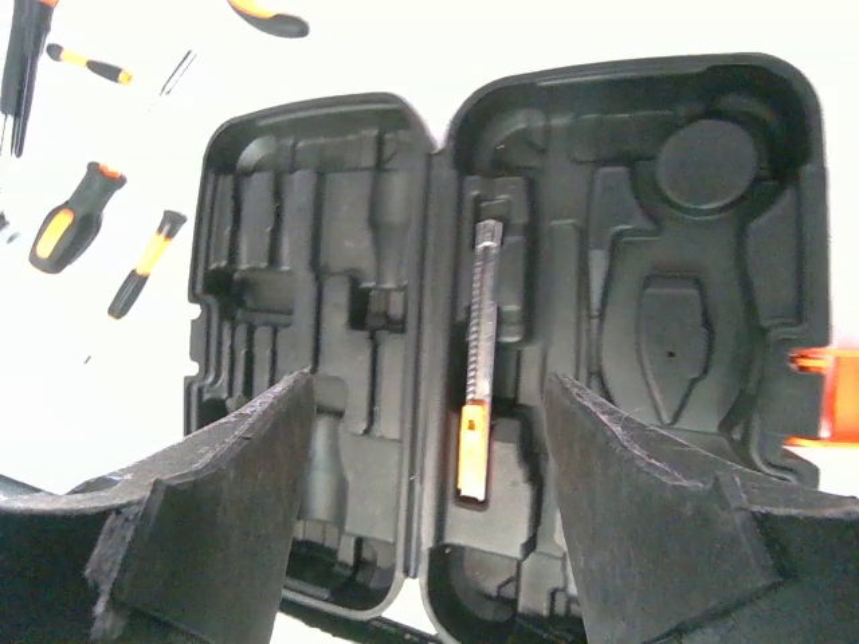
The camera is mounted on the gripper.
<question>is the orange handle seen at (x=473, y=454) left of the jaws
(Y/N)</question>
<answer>N.</answer>
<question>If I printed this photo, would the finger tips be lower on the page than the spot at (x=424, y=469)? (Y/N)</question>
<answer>N.</answer>
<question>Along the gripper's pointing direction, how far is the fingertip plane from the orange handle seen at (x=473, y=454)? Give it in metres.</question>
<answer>0.020 metres forward.</answer>
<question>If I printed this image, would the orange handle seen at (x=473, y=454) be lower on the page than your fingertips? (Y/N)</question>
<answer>Y.</answer>
